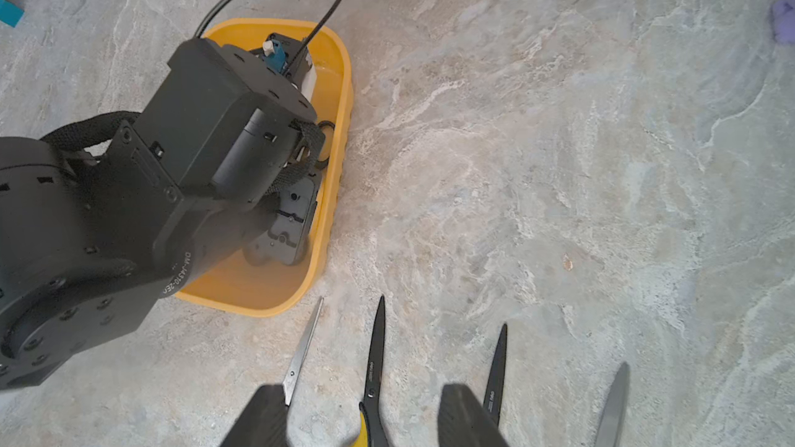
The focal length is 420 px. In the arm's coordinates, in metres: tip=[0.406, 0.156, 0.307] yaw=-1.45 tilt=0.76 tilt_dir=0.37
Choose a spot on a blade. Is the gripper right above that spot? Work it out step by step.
Blade: at (306, 337)
Going straight down, the gripper lands at: (437, 316)
Gap right in the picture: about -0.124 m
Gap up in the picture: about -0.020 m
Picture right, in the arm's axes = (cos(yaw), sin(yaw)) = (cos(-1.45), sin(-1.45)) = (0.121, -0.993)
Picture up, in the arm's axes = (-sin(yaw), cos(yaw)) = (0.993, 0.121)
Move = gap right * picture right + gap up * picture up = -0.124 * (0.121, -0.993) + (-0.020) * (0.993, 0.121) = (-0.035, 0.121) m
Goal = tip + move = (0.406, 0.156) + (-0.035, 0.121) = (0.371, 0.277) m
Length of the move = sqrt((-0.035)^2 + 0.121^2) = 0.126 m
Lined up (within 0.02 m)? 0.126 >= 0.02, so no
